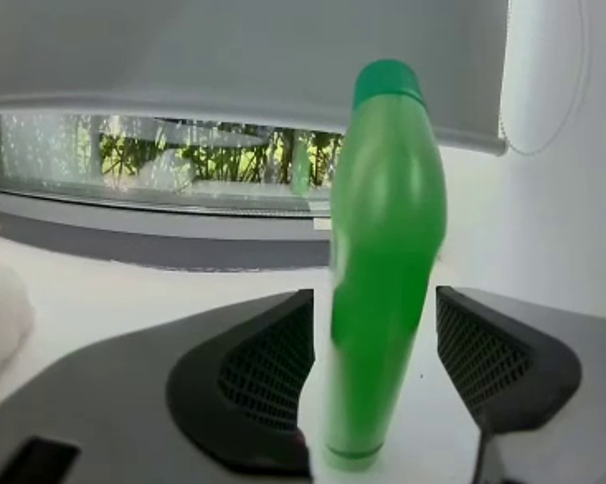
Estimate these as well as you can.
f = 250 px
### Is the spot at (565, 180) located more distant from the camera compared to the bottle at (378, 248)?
yes

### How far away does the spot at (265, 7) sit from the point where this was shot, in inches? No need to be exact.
5 in

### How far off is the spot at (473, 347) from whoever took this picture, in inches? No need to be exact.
3 in

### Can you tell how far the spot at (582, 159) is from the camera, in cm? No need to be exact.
12 cm

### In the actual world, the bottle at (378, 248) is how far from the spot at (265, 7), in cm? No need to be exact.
20 cm

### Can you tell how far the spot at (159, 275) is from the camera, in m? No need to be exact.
0.35 m

